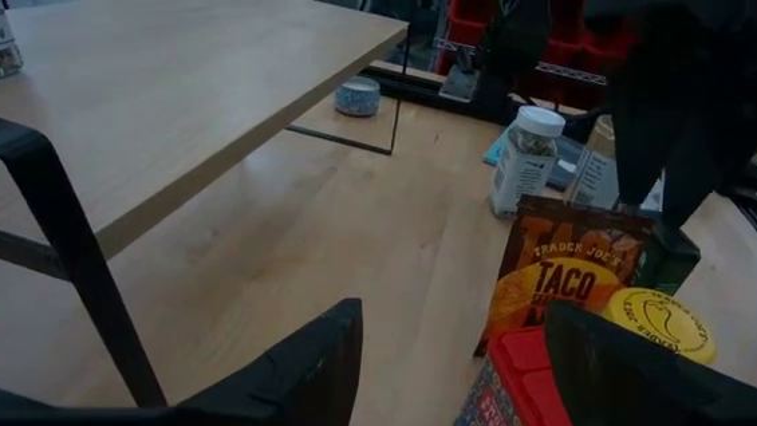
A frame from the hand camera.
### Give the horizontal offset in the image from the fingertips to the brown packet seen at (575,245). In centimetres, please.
Right by 8.2 cm.

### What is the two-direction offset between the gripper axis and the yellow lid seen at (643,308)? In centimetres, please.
Right by 9.6 cm / down by 4.2 cm.

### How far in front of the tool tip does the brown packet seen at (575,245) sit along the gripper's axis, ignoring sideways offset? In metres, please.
0.141 m.

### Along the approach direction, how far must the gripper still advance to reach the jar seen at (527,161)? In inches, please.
12.5 in.

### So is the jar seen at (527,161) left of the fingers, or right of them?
Right.

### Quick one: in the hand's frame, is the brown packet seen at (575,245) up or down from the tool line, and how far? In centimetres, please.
Down by 3.1 cm.

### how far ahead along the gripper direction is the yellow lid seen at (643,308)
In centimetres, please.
8.4 cm.

